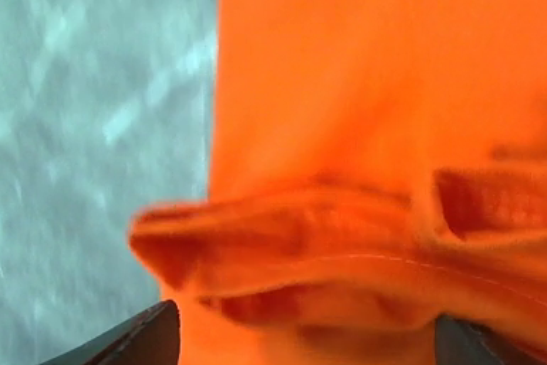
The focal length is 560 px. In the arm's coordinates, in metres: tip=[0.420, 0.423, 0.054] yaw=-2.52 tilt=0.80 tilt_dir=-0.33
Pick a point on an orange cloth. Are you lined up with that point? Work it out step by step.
Orange cloth: pixel (490, 118)
Where the gripper would land if lowered straight down: (310, 312)
Gap right in the picture ≈ 0.044 m
Gap up in the picture ≈ 0.052 m
Picture right, in the arm's axes = (cos(yaw), sin(yaw)) = (cos(-2.52), sin(-2.52)) = (-0.813, -0.582)
Picture up, in the arm's axes = (-sin(yaw), cos(yaw)) = (0.582, -0.813)
Move = gap right × picture right + gap up × picture up = 0.044 × (-0.813, -0.582) + 0.052 × (0.582, -0.813) = (-0.006, -0.068) m
New position = tip + move = (0.420, 0.423) + (-0.006, -0.068) = (0.414, 0.355) m
Distance to move = √((-0.006)² + (-0.068)²) = 0.068 m
Lined up (within 0.02 m)? 0.068 ≥ 0.02, so no
